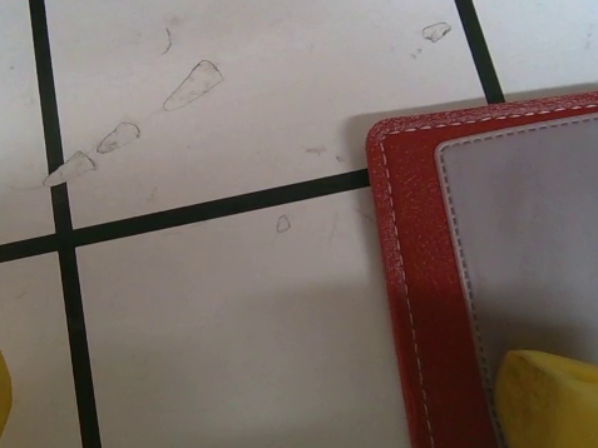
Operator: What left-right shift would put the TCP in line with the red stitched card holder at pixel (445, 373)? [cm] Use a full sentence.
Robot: Compared with the fingertips, the red stitched card holder at pixel (445, 373) sits off to the side by 3.8 cm right.
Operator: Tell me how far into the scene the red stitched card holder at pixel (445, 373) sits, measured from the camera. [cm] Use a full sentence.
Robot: From the lens, the red stitched card holder at pixel (445, 373) is about 9.5 cm away.
